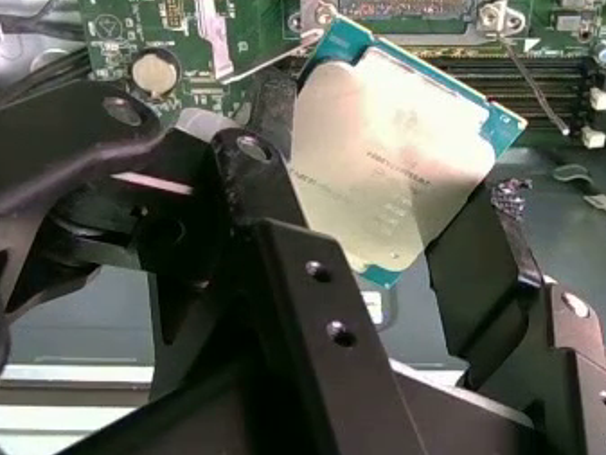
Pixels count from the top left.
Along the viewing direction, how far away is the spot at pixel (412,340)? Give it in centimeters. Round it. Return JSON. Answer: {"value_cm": 25}
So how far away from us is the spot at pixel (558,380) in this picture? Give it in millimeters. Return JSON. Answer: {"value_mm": 96}
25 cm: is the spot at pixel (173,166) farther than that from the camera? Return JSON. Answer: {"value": false}
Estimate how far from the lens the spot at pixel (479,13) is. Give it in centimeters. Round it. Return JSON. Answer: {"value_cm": 30}
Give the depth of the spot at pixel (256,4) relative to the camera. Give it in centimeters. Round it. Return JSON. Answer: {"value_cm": 31}
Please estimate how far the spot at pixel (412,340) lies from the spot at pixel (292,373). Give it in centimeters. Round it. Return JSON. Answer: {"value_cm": 18}
